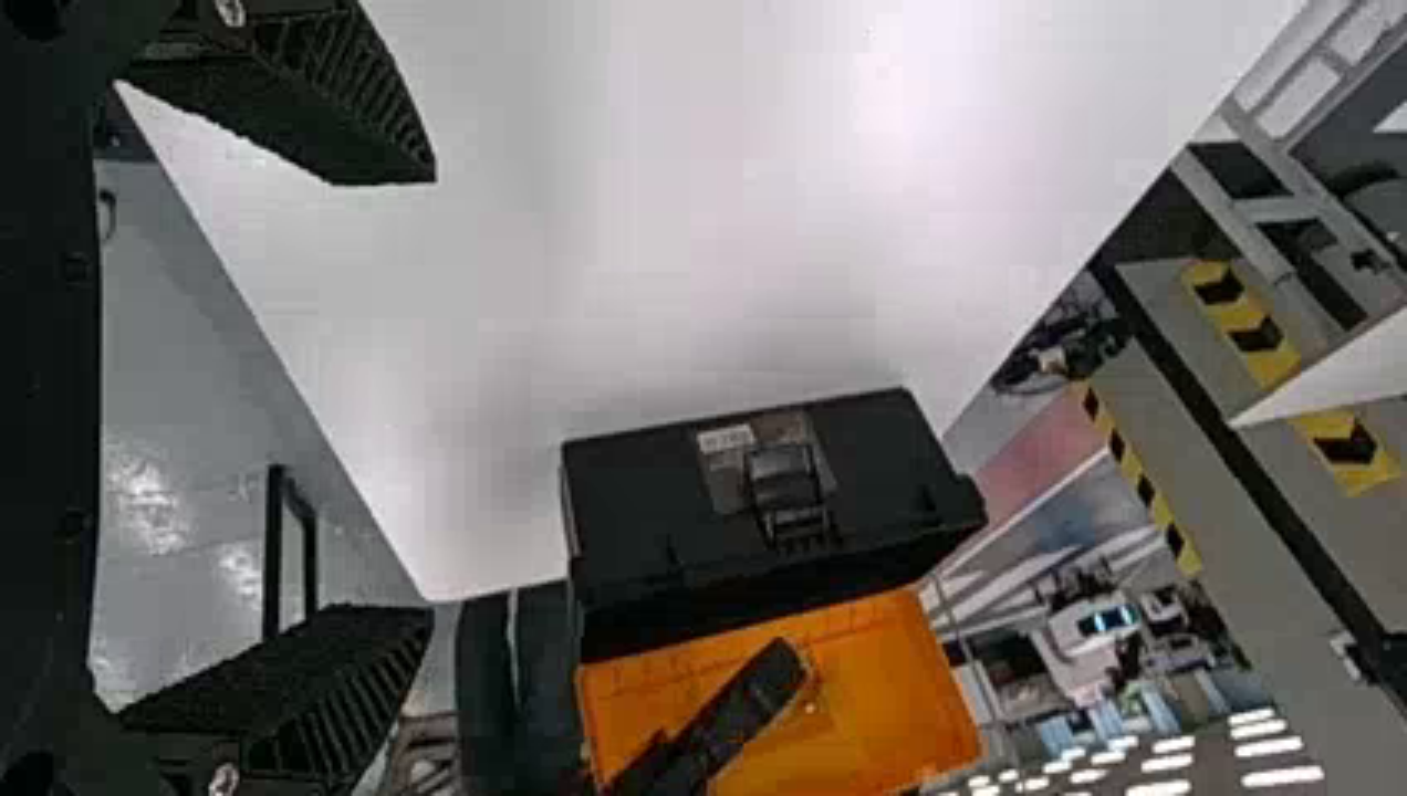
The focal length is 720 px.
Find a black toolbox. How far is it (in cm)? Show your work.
Location: (758, 515)
Opposite edges: (571, 552), (974, 485)
Apparent size = sqrt((974 - 571)^2 + (552 - 485)^2) = 409 px
Actual size: about 34.2 cm
Depth = focal length * actual size / apparent size = 720 * 34.2 / 409 = 60.2 cm
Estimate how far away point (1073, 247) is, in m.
0.560
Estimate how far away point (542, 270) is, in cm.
42.2
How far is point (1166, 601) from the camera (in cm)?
750.1
